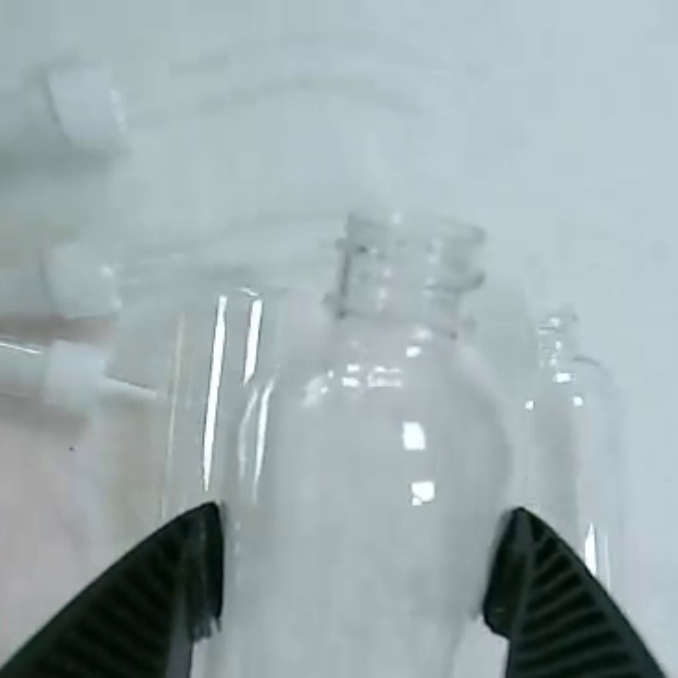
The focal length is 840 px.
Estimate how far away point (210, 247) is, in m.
0.261
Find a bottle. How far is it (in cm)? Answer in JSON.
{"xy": [574, 459], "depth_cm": 27.6}
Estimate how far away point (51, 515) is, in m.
0.268
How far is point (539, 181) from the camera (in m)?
0.265
